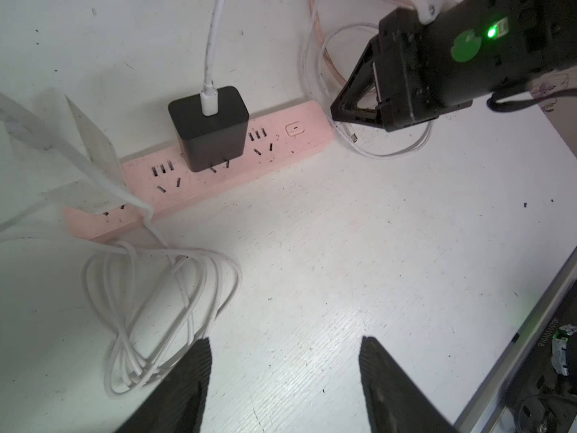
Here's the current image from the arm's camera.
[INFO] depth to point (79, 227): 17.4cm.
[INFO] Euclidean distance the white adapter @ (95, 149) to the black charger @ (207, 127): 6.8cm.
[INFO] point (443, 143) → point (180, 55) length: 32.2cm.
